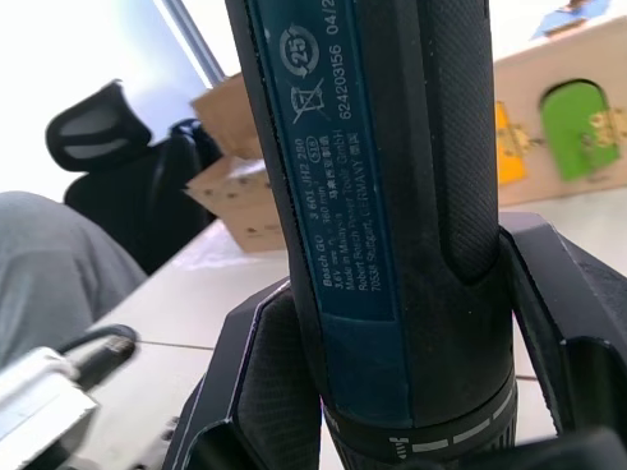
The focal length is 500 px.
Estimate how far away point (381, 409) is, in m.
0.077
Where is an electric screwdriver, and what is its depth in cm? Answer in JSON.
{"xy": [363, 38], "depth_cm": 5.7}
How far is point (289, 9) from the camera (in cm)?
5.8
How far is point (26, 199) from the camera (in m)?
0.886
